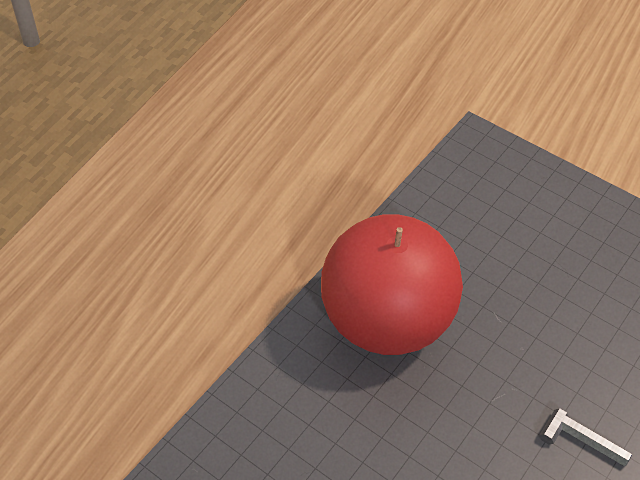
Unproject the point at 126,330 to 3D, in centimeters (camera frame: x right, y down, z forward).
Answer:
(-8.9, 4.2, 42.8)

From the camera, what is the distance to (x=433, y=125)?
51.6 centimetres

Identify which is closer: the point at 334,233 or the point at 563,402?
the point at 563,402

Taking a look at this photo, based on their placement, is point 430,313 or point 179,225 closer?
point 430,313

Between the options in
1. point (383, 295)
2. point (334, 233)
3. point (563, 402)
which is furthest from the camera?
point (334, 233)

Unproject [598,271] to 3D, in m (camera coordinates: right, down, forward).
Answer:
(0.137, 0.015, 0.455)

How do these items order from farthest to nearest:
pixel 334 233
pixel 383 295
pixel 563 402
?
pixel 334 233 > pixel 563 402 > pixel 383 295

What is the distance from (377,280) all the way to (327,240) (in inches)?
3.37

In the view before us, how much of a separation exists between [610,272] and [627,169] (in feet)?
0.242

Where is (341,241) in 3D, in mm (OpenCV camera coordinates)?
(9, 1, 401)

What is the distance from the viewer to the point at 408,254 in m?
0.386

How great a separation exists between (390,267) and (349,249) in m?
0.021

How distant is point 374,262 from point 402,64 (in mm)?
199

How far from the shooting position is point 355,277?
15.20 inches

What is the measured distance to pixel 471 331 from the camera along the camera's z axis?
431 millimetres

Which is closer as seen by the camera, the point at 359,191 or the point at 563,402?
the point at 563,402

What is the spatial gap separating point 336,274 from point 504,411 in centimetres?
9.6

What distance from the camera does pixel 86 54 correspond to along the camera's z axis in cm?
153.4

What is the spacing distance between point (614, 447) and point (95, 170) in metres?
0.289

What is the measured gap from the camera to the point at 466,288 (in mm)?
446

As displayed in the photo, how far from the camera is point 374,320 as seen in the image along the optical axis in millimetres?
385

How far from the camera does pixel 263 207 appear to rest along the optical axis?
1.561 feet

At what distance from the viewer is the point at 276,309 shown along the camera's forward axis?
43.8cm
